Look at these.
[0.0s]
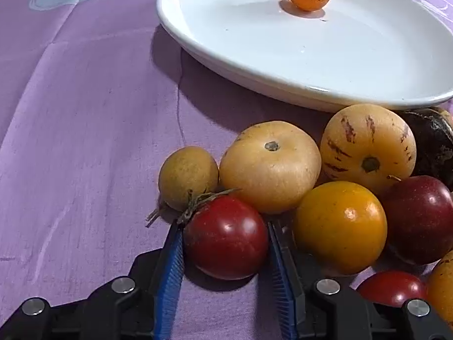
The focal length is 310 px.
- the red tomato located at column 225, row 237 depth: 4.1 in
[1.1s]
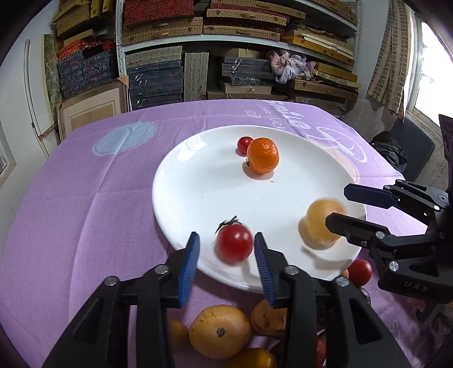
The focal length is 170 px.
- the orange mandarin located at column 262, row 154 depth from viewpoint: 8.3 in
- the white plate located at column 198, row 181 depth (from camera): 8.7 in
